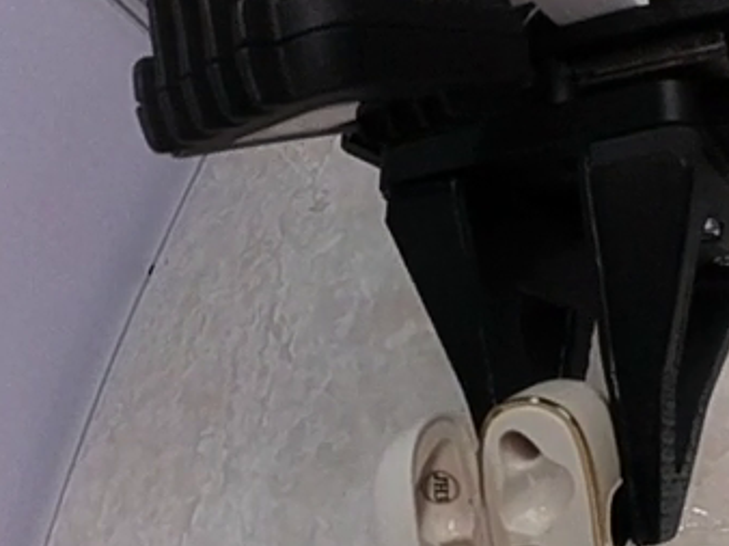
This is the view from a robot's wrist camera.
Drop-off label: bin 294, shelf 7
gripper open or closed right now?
The gripper is open, with its fingers apart.
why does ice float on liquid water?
Ice is less dense than liquid water because its molecules sit in a more open structure.
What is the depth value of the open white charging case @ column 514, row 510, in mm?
133 mm
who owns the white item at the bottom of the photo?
Can't tell from the photo
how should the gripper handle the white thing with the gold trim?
Gently, without straining the hinge
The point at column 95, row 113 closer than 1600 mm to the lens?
yep
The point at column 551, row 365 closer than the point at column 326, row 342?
yep
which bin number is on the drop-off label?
Bin 294
